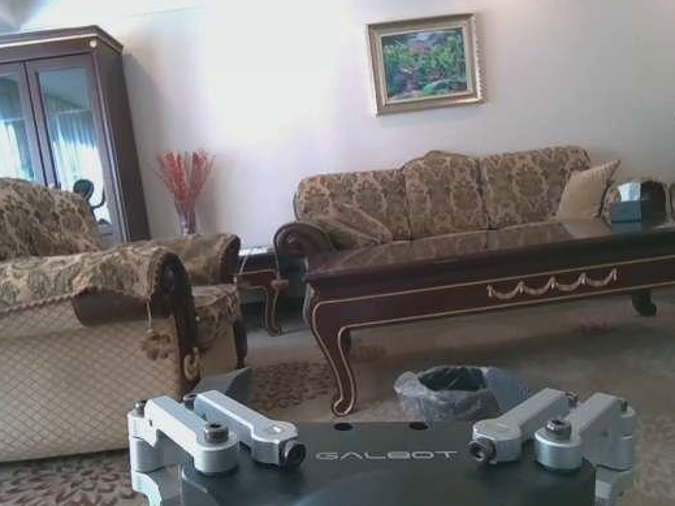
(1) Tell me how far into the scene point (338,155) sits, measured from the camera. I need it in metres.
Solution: 3.812 m
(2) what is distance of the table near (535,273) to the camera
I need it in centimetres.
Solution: 174.0 cm
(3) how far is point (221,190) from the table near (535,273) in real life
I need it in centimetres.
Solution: 264.6 cm
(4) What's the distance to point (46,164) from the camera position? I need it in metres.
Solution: 3.386 m
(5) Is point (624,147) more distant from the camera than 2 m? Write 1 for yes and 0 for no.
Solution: 1
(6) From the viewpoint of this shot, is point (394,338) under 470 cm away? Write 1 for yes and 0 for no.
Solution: 1
